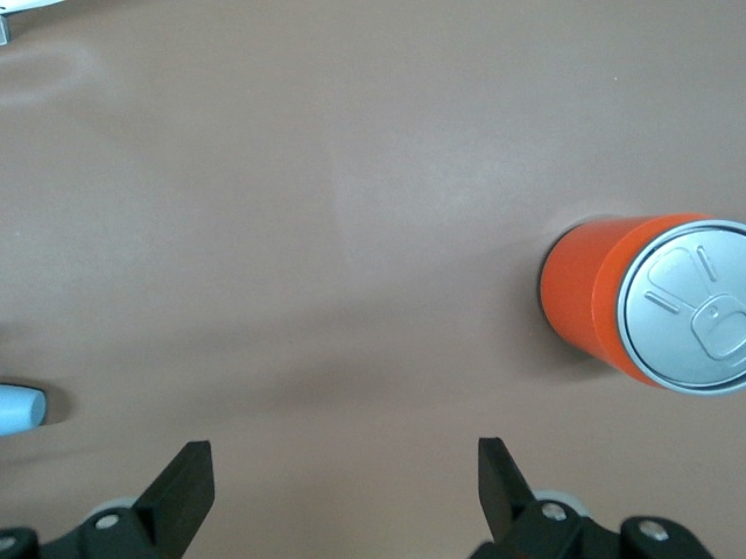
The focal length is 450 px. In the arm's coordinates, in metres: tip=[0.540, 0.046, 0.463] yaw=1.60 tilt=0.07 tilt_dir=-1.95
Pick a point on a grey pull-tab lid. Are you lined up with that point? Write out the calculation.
Grey pull-tab lid: pixel (682, 296)
Going straight down, the gripper lands at: (388, 294)
Offset right in the picture ≈ 0.285 m
Offset up in the picture ≈ 0.021 m
Picture right, in the arm's axes = (cos(yaw), sin(yaw)) = (cos(1.60), sin(1.60)) = (-0.029, 1.000)
Picture up, in the arm's axes = (-sin(yaw), cos(yaw)) = (-1.000, -0.029)
Move = offset right × picture right + offset up × picture up = 0.285 × (-0.029, 1.000) + 0.021 × (-1.000, -0.029) = (-0.029, 0.284) m
New position = tip + move = (0.540, 0.046) + (-0.029, 0.284) = (0.511, 0.330) m
Length of the move = √((-0.029)² + 0.284²) = 0.285 m
Lined up (within 0.02 m)? 0.285 ≥ 0.02, so no
